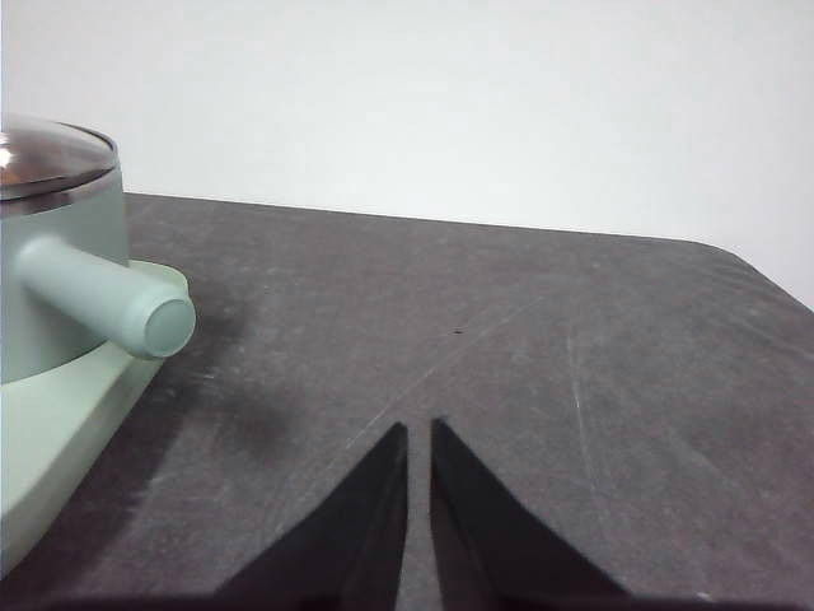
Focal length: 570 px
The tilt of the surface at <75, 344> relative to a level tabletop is 86°.
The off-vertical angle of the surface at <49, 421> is 89°.
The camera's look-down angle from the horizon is 27°.
